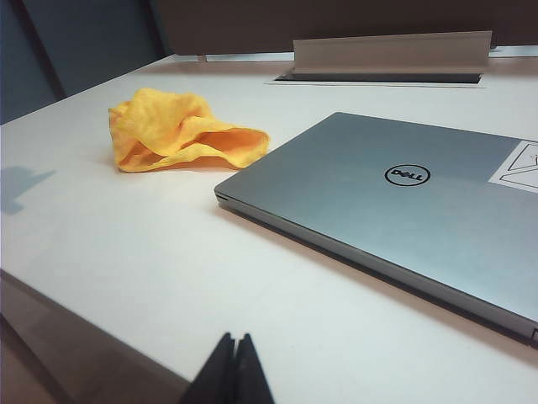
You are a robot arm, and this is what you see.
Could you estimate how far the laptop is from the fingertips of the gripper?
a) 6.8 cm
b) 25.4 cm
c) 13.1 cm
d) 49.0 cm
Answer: b) 25.4 cm
